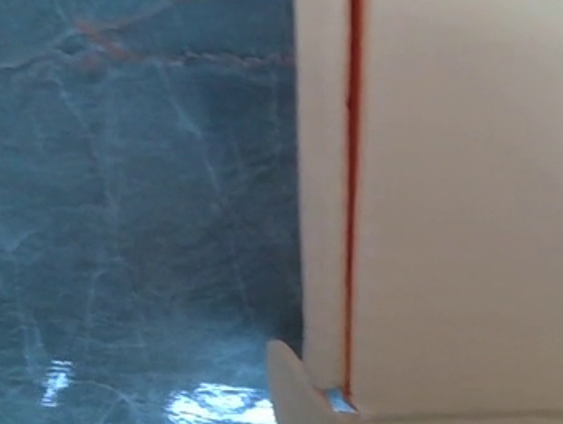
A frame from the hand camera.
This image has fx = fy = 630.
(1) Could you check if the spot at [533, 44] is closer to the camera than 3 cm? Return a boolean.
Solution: false
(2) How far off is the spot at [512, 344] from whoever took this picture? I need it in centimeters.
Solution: 7.8 cm
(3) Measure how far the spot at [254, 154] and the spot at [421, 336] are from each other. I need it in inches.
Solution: 2.4 in
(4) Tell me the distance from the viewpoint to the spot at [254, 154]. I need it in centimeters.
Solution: 12.8 cm
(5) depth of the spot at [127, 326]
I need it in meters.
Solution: 0.133 m
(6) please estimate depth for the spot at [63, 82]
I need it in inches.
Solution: 5.0 in
